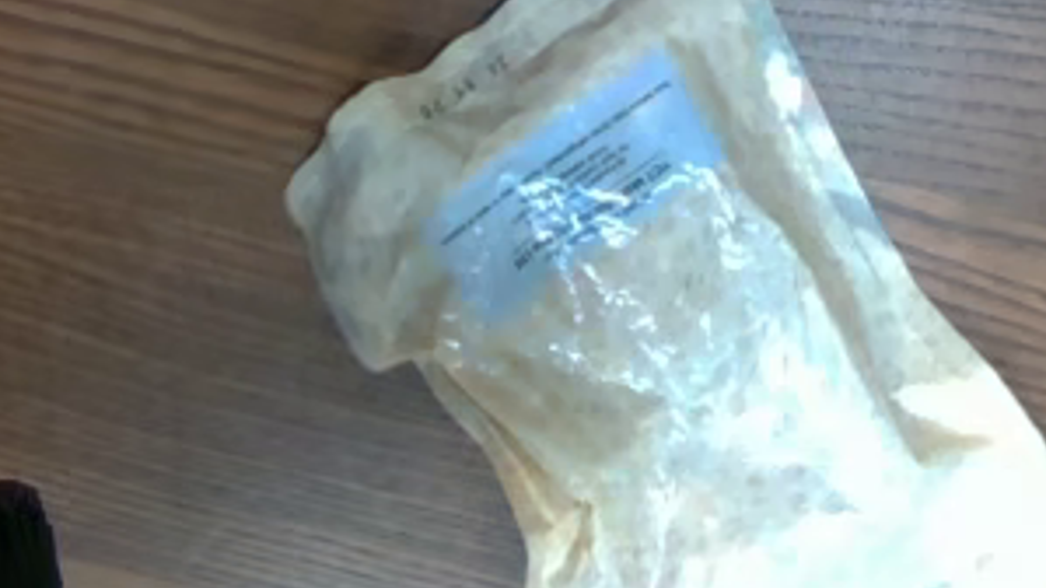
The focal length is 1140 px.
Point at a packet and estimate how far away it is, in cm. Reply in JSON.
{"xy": [578, 204], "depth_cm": 28.6}
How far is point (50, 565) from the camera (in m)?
0.097
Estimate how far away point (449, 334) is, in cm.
29.1
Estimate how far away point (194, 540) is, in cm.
33.2
